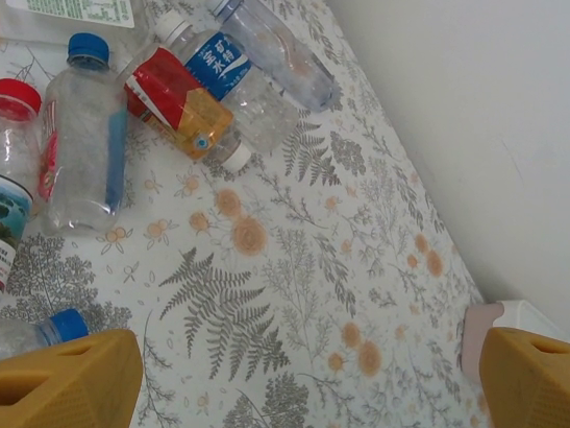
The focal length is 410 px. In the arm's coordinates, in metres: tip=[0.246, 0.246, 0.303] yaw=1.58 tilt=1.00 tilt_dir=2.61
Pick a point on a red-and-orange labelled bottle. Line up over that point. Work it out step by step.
Red-and-orange labelled bottle: pixel (177, 101)
Going straight down, the gripper lands at: (70, 350)
Error right in the picture ≈ 0.038 m
Error up in the picture ≈ 0.202 m
Picture right, in the arm's axes = (cos(yaw), sin(yaw)) = (cos(1.58), sin(1.58)) = (-0.009, 1.000)
Picture up, in the arm's axes = (-sin(yaw), cos(yaw)) = (-1.000, -0.009)
Move = error right * picture right + error up * picture up = 0.038 * (-0.009, 1.000) + 0.202 * (-1.000, -0.009) = (-0.202, 0.036) m
Goal = tip + move = (0.246, 0.246) + (-0.202, 0.036) = (0.044, 0.282) m
Distance to move = sqrt((-0.202)^2 + 0.036^2) = 0.205 m
Lined up to begin with (within 0.02 m)? 0.205 >= 0.02, so no
